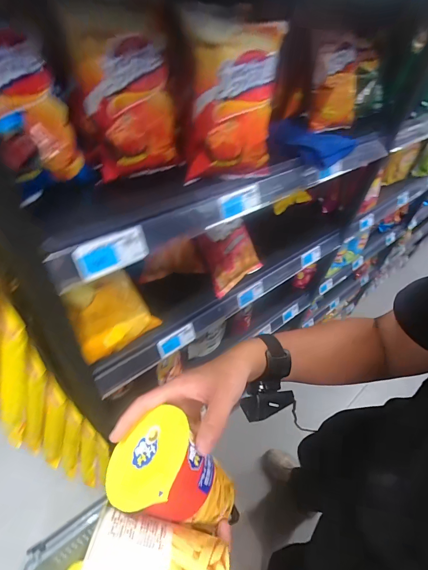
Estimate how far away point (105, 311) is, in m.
0.50
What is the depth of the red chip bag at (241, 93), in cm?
40.7
